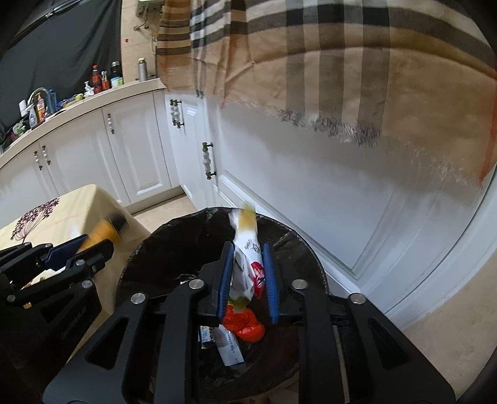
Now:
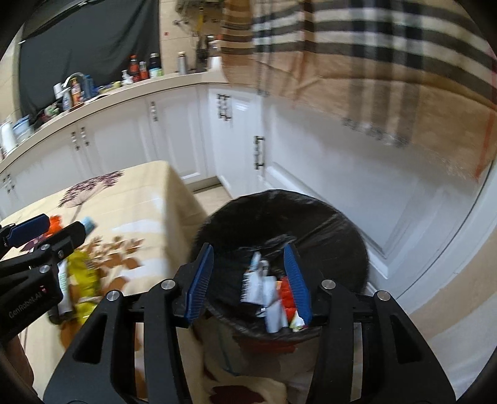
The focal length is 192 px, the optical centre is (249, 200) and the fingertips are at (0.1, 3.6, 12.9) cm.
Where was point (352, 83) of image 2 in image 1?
[289, 61]
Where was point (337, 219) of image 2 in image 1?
[290, 239]
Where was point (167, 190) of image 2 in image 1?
[86, 221]
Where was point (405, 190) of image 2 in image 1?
[378, 201]
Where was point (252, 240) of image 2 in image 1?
[197, 263]
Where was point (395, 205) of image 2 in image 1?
[365, 220]
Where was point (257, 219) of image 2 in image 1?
[196, 242]
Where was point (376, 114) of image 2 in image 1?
[326, 99]
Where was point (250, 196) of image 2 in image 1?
[184, 217]
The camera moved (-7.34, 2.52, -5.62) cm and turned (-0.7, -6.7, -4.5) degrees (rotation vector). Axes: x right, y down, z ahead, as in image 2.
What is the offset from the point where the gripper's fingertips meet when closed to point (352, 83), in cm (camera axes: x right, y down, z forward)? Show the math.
Match in image 1: (289, 61)
Lens distortion: too large to triangulate
Depth by eye ≈ 19.9 cm
Right of the camera ≈ 14.1 cm
Down from the camera ≈ -16.0 cm
From the fingertips = (right, down, depth) − fingertips = (14.1, -16.0, 19.9) − (0.1, 3.6, 12.9) = (14.0, -19.6, 7.0) cm
Between the fingers? no
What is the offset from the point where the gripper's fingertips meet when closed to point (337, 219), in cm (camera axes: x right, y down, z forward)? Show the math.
Match in image 1: (290, 239)
Lens distortion: too large to triangulate
Depth by eye ≈ 31.6 cm
Right of the camera ≈ 15.7 cm
Down from the camera ≈ 3.4 cm
From the fingertips = (right, down, depth) − fingertips = (15.7, 3.4, 31.6) − (0.1, 3.6, 12.9) = (15.6, -0.2, 18.7) cm
Between the fingers? no
